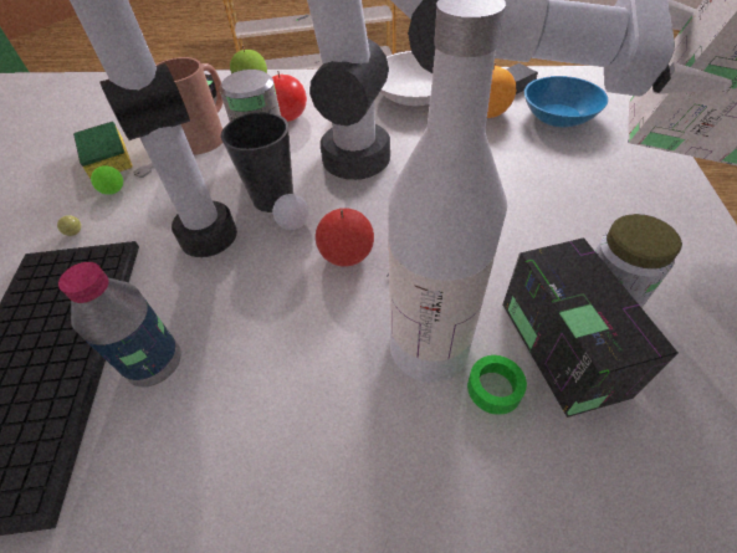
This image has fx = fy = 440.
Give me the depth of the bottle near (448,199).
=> about 9.8 inches
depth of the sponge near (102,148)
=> about 24.2 inches
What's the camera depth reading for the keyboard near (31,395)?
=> about 15.6 inches
